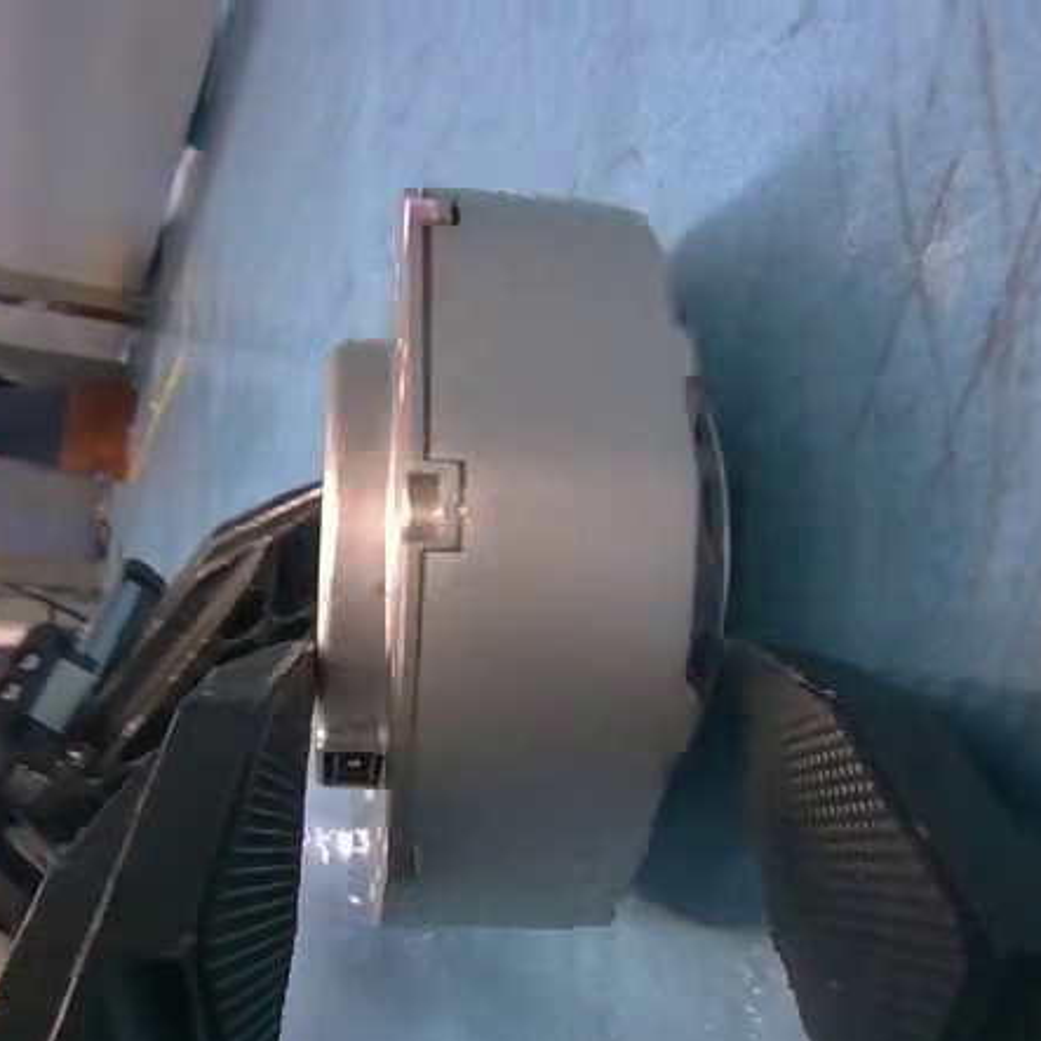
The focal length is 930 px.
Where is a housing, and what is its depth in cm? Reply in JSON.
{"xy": [529, 551], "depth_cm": 8.7}
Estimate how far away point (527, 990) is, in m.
0.146
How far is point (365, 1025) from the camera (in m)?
0.204
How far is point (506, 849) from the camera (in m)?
0.099
